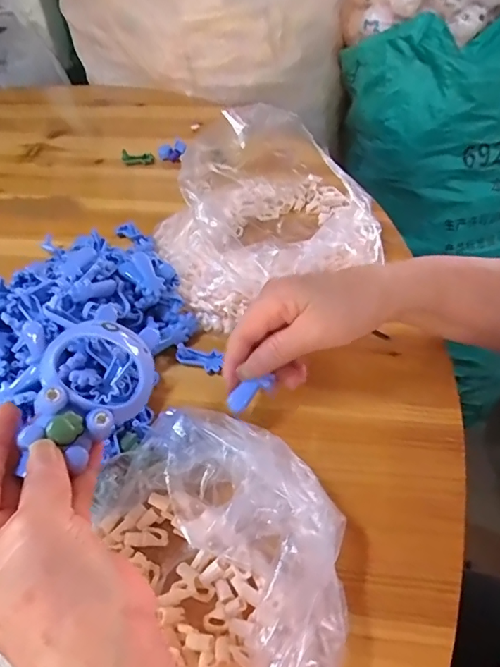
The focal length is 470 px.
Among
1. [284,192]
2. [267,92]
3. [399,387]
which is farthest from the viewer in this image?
[267,92]

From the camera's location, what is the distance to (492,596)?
0.43 metres

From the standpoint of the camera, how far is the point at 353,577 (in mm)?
265

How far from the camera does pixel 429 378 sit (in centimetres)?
35.2

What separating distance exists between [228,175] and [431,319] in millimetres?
245

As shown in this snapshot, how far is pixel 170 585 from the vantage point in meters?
0.27

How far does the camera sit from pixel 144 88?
782mm

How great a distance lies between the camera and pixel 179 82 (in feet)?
2.46

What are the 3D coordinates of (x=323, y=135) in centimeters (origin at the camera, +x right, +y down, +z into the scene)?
(13.0, -34.8, 83.4)

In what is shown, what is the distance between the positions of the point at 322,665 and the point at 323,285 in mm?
201

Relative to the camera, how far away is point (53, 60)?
3.251ft

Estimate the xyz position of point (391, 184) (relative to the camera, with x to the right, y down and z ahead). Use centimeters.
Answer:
(23.0, -24.2, 76.9)

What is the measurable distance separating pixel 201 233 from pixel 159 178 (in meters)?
0.22

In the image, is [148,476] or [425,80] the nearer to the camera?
[148,476]

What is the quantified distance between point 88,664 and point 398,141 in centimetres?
77.0

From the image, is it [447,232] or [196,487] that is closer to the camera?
[196,487]

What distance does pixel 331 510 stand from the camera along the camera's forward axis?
0.26 meters

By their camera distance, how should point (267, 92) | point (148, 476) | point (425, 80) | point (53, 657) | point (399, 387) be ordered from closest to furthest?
point (53, 657), point (148, 476), point (399, 387), point (425, 80), point (267, 92)

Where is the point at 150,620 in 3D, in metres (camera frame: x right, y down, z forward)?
(-0.039, 0.113, 0.186)

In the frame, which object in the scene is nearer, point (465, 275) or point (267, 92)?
point (465, 275)

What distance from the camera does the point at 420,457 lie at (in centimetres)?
30.9

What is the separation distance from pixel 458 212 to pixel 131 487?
2.275 ft

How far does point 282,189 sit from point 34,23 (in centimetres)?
94.8
